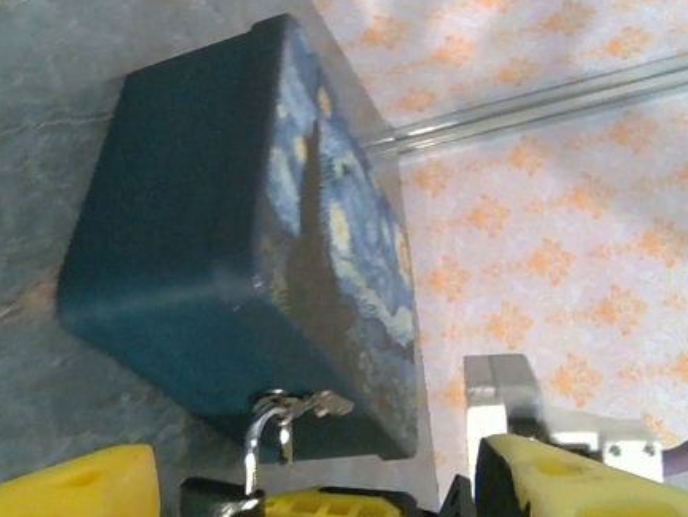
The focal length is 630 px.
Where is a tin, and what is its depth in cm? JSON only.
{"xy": [183, 198], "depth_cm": 19.8}
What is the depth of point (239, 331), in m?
0.189
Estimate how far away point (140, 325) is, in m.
0.193
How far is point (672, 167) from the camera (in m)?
0.728
